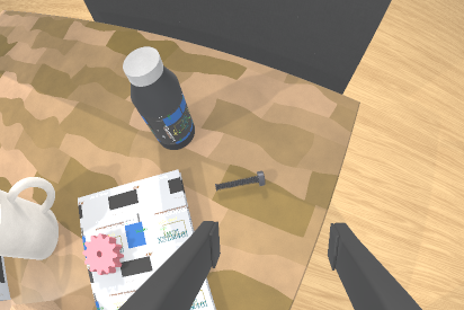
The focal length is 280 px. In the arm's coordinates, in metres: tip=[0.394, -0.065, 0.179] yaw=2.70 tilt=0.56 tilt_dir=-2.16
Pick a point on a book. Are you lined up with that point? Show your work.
Book: at (142, 238)
Where the gripper would land: (262, 248)
Gap right in the picture: about -0.121 m
Gap up in the picture: about 0.001 m
Picture right, in the arm's axes = (cos(yaw), sin(yaw)) = (cos(2.70), sin(2.70)) = (-0.904, 0.427)
Picture up, in the arm's axes = (-sin(yaw), cos(yaw)) = (-0.427, -0.904)
Move = gap right * picture right + gap up * picture up = -0.121 * (-0.904, 0.427) + 0.001 * (-0.427, -0.904) = (0.109, -0.053) m
Goal = tip + move = (0.394, -0.065) + (0.109, -0.053) = (0.503, -0.118) m
Distance to move = sqrt(0.109^2 + (-0.053)^2) = 0.121 m
Lined up (within 0.02 m)? 0.121 >= 0.02, so no
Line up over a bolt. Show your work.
Bolt: at (242, 182)
Where the gripper would land: (262, 248)
Gap right in the picture: about -0.023 m
Gap up in the picture: about 0.064 m
Picture right, in the arm's axes = (cos(yaw), sin(yaw)) = (cos(2.70), sin(2.70)) = (-0.904, 0.427)
Picture up, in the arm's axes = (-sin(yaw), cos(yaw)) = (-0.427, -0.904)
Move = gap right * picture right + gap up * picture up = -0.023 * (-0.904, 0.427) + 0.064 * (-0.427, -0.904) = (-0.007, -0.068) m
Goal = tip + move = (0.394, -0.065) + (-0.007, -0.068) = (0.387, -0.133) m
Distance to move = sqrt((-0.007)^2 + (-0.068)^2) = 0.068 m
Lined up before moving (within 0.02 m)? 0.068 >= 0.02, so no
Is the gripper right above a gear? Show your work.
Gear: at (103, 254)
Where the gripper would land: (262, 248)
Gap right in the picture: about -0.157 m
Gap up in the picture: about -0.020 m
Picture right, in the arm's axes = (cos(yaw), sin(yaw)) = (cos(2.70), sin(2.70)) = (-0.904, 0.427)
Picture up, in the arm's axes = (-sin(yaw), cos(yaw)) = (-0.427, -0.904)
Move = gap right * picture right + gap up * picture up = -0.157 * (-0.904, 0.427) + (-0.020) * (-0.427, -0.904) = (0.150, -0.049) m
Goal = tip + move = (0.394, -0.065) + (0.150, -0.049) = (0.544, -0.114) m
Distance to move = sqrt(0.150^2 + (-0.049)^2) = 0.158 m
Lined up (within 0.02 m)? 0.158 >= 0.02, so no
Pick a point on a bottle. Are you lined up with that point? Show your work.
Bottle: at (159, 98)
Where the gripper would land: (262, 248)
Gap right in the picture: about -0.091 m
Gap up in the picture: about 0.108 m
Picture right, in the arm's axes = (cos(yaw), sin(yaw)) = (cos(2.70), sin(2.70)) = (-0.904, 0.427)
Picture up, in the arm's axes = (-sin(yaw), cos(yaw)) = (-0.427, -0.904)
Move = gap right * picture right + gap up * picture up = -0.091 * (-0.904, 0.427) + 0.108 * (-0.427, -0.904) = (0.036, -0.136) m
Goal = tip + move = (0.394, -0.065) + (0.036, -0.136) = (0.430, -0.201) m
Distance to move = sqrt(0.036^2 + (-0.136)^2) = 0.141 m
Lined up (within 0.02 m)? 0.141 >= 0.02, so no
